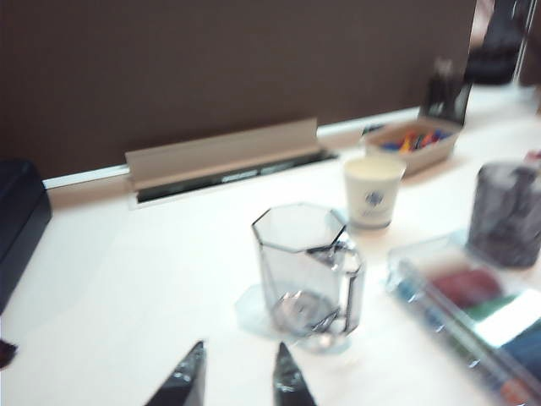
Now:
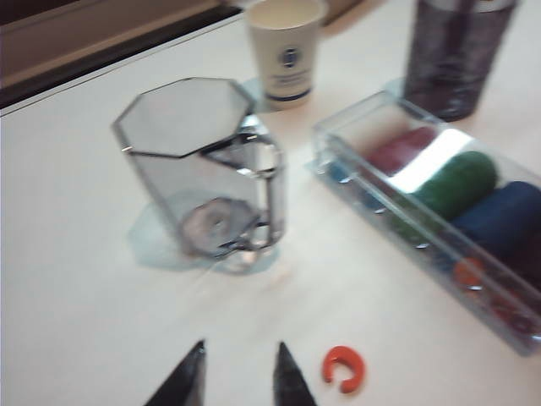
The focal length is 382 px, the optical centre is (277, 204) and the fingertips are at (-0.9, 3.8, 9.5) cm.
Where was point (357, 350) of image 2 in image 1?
out of view
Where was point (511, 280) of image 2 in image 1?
out of view
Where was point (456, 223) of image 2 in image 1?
[505, 348]
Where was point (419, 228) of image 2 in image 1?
[472, 348]
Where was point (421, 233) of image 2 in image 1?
[474, 352]
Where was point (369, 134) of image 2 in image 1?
[435, 266]
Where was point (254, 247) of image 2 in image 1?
[332, 333]
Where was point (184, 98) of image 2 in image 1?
[298, 215]
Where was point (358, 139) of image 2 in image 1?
[426, 268]
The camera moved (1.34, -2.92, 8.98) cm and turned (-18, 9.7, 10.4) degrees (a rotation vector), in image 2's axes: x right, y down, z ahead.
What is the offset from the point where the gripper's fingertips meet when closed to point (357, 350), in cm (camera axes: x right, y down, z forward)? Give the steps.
Same point in image 1: out of view, so can't triangulate
Depth by eye ≈ 22.3 cm
Right of the camera = (x - centre x) * depth / focal length = (357 - 277) * 22.3 / 382 = 4.7 cm
Down from the camera = (y - centre y) * depth / focal length = (350 - 204) * 22.3 / 382 = 8.5 cm
From the fingertips = (right, down, depth) - fingertips = (4.7, 8.5, 22.3) - (-0.9, 3.8, 9.5) = (5.6, 4.7, 12.8) cm
Between the fingers? no
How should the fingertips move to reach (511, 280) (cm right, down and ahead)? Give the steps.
Same point in image 1: out of view, so can't triangulate
Depth by eye ≈ 20.3 cm
Right of the camera = (x - centre x) * depth / focal length = (511 - 277) * 20.3 / 382 = 12.4 cm
Down from the camera = (y - centre y) * depth / focal length = (280 - 204) * 20.3 / 382 = 4.0 cm
From the fingertips = (right, down, depth) - fingertips = (12.4, 4.0, 20.3) - (-0.9, 3.8, 9.5) = (13.3, 0.2, 10.8) cm
Between the fingers? no
